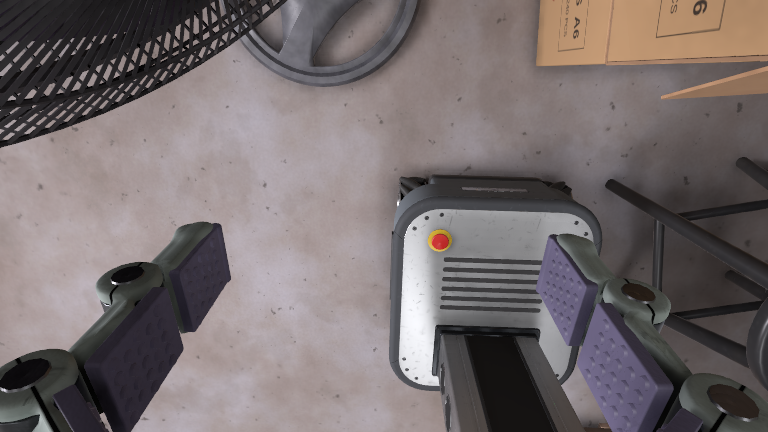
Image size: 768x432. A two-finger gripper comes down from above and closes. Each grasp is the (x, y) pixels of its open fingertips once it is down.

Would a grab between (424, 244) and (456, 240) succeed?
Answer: Yes

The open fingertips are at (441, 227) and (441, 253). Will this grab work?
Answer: Yes

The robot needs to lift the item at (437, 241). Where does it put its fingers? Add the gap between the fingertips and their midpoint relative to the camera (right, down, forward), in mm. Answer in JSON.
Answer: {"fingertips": [[426, 244], [454, 237]], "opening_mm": 56, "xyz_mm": [111, 49, 806]}

